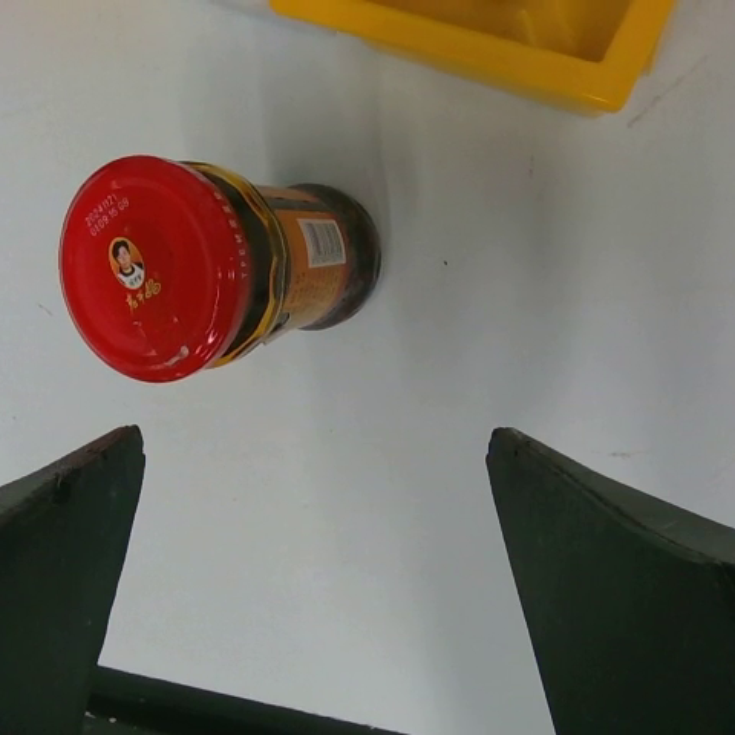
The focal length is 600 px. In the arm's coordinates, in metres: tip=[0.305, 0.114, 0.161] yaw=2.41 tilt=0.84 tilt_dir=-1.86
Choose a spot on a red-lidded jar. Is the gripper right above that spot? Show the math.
Red-lidded jar: at (192, 264)
Going straight down, the gripper lands at: (451, 364)
Gap right in the image: about -0.039 m
Gap up in the image: about 0.043 m
Image right, in the arm's axes = (cos(yaw), sin(yaw)) = (cos(2.41), sin(2.41)) = (-0.744, 0.668)
Image up, in the arm's axes = (-sin(yaw), cos(yaw)) = (-0.668, -0.744)
Move = gap right * image right + gap up * image up = -0.039 * (-0.744, 0.668) + 0.043 * (-0.668, -0.744) = (0.000, -0.058) m
Goal = tip + move = (0.305, 0.114) + (0.000, -0.058) = (0.305, 0.056) m
Distance to move = sqrt(0.000^2 + (-0.058)^2) = 0.058 m
Lined up (within 0.02 m)? 0.058 >= 0.02, so no
